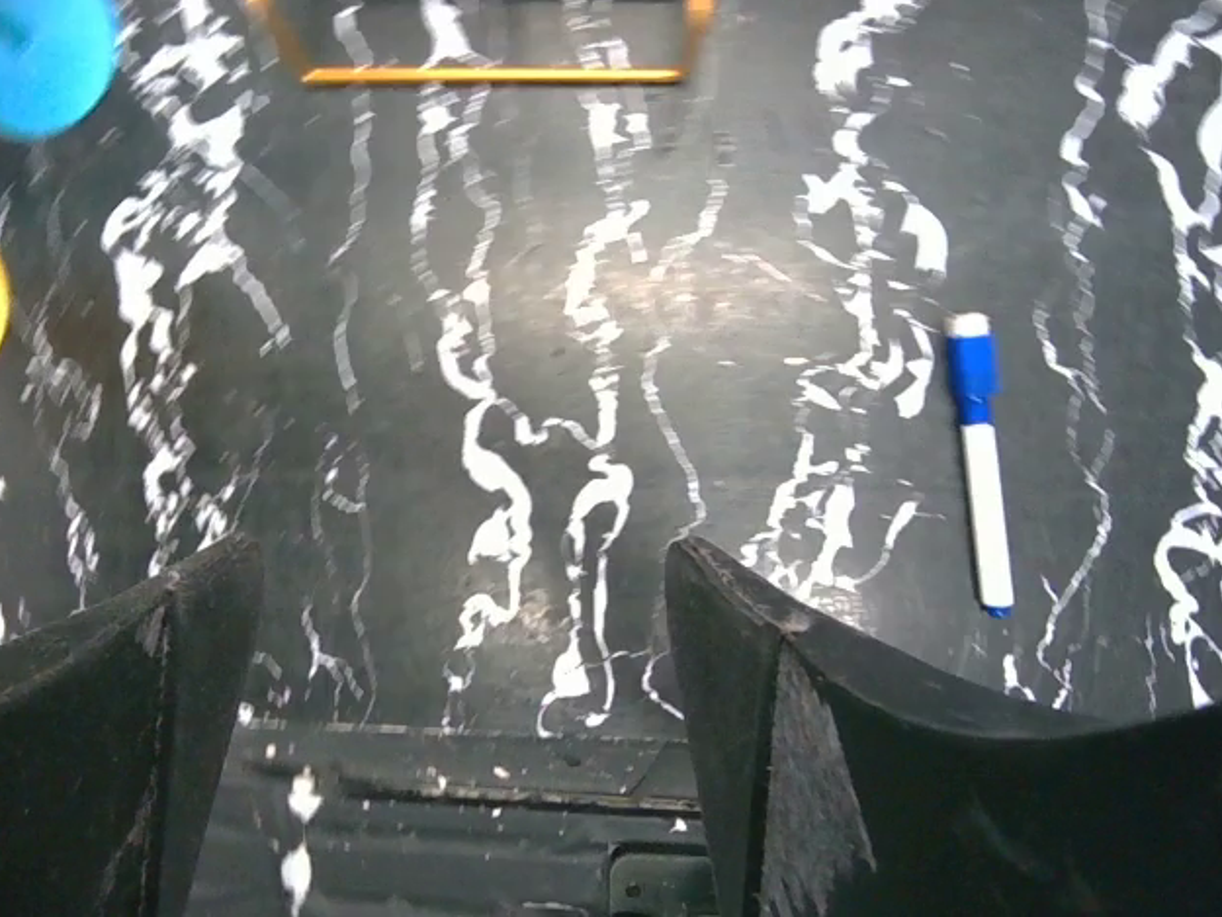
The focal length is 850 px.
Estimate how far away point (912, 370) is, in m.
0.317
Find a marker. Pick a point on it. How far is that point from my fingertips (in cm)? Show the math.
Where the fingertips would meet: pixel (459, 557), depth ~ 14.9 cm
Marker: pixel (970, 350), depth ~ 30.2 cm
Ahead = object depth - fingertip depth = 30.2 - 14.9 = 15.3 cm
Right of the fingertips ~ 17.5 cm
Down from the fingertips ~ -5.5 cm
Distance = sqrt(ahead**2 + right**2 + down**2) = sqrt(15.3**2 + 17.5**2 + (-5.5)**2) = 23.9 cm
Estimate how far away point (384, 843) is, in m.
0.350
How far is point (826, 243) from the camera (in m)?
0.318
